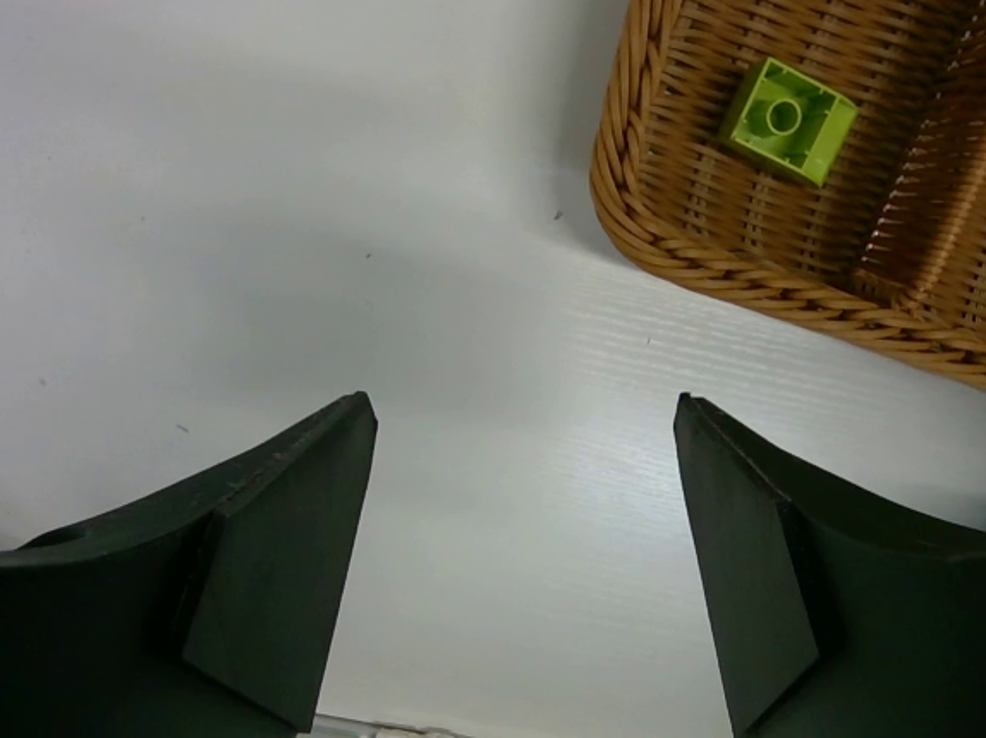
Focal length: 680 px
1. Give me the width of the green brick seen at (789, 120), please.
4.5 cm
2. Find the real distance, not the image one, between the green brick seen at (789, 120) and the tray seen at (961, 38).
7.9 cm
